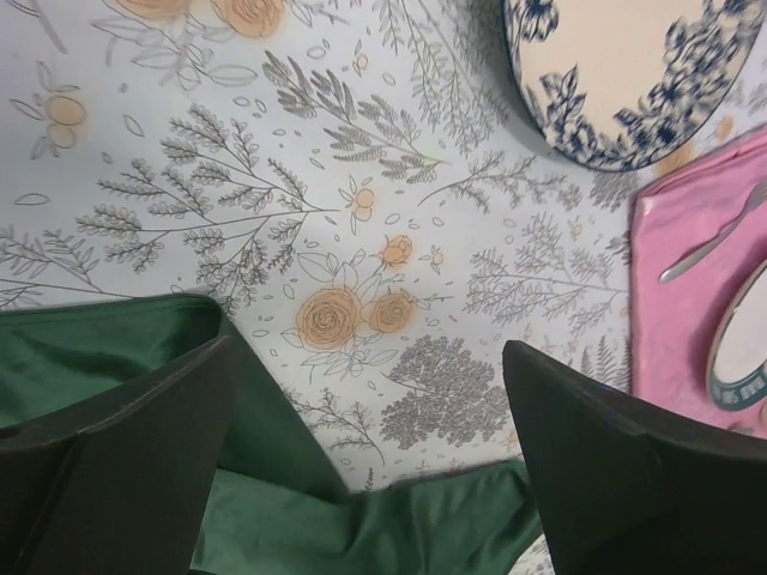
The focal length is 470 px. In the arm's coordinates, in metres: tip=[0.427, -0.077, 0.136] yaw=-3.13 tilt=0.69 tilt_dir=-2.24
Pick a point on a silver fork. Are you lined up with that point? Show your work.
Silver fork: pixel (758, 197)
Spot straight below the gripper: (270, 258)
Gap right in the picture ≈ 0.417 m
Gap up in the picture ≈ 0.007 m
Picture right, in the arm's axes = (cos(yaw), sin(yaw)) = (cos(-3.13), sin(-3.13)) = (-1.000, -0.012)
Picture up, in the arm's axes = (-sin(yaw), cos(yaw)) = (0.012, -1.000)
Move = gap right × picture right + gap up × picture up = 0.417 × (-1.000, -0.012) + 0.007 × (0.012, -1.000) = (-0.417, -0.012) m
New position = tip + move = (0.427, -0.077) + (-0.417, -0.012) = (0.010, -0.089) m
Length of the move = √((-0.417)² + (-0.012)²) = 0.417 m
Lined up (within 0.02 m)? 0.417 ≥ 0.02, so no
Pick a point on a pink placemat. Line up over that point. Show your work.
Pink placemat: pixel (683, 210)
Spot straight below the gripper: (270, 258)
Gap right in the picture ≈ 0.326 m
Gap up in the picture ≈ 0.002 m
Picture right, in the arm's axes = (cos(yaw), sin(yaw)) = (cos(-3.13), sin(-3.13)) = (-1.000, -0.012)
Picture up, in the arm's axes = (-sin(yaw), cos(yaw)) = (0.012, -1.000)
Move = gap right × picture right + gap up × picture up = 0.326 × (-1.000, -0.012) + 0.002 × (0.012, -1.000) = (-0.326, -0.006) m
New position = tip + move = (0.427, -0.077) + (-0.326, -0.006) = (0.101, -0.083) m
Length of the move = √((-0.326)² + (-0.006)²) = 0.326 m
Lined up before the move (within 0.02 m)? 0.326 ≥ 0.02, so no
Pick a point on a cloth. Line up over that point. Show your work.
Cloth: pixel (283, 514)
Spot straight below the gripper: (270, 258)
Gap right in the picture ≈ -0.004 m
Gap up in the picture ≈ -0.176 m
Picture right, in the arm's axes = (cos(yaw), sin(yaw)) = (cos(-3.13), sin(-3.13)) = (-1.000, -0.012)
Picture up, in the arm's axes = (-sin(yaw), cos(yaw)) = (0.012, -1.000)
Move = gap right × picture right + gap up × picture up = -0.004 × (-1.000, -0.012) + (-0.176) × (0.012, -1.000) = (0.002, 0.176) m
New position = tip + move = (0.427, -0.077) + (0.002, 0.176) = (0.429, 0.099) m
Length of the move = √(0.002² + 0.176²) = 0.176 m
Lined up before the move (within 0.02 m)? 0.176 ≥ 0.02, so no
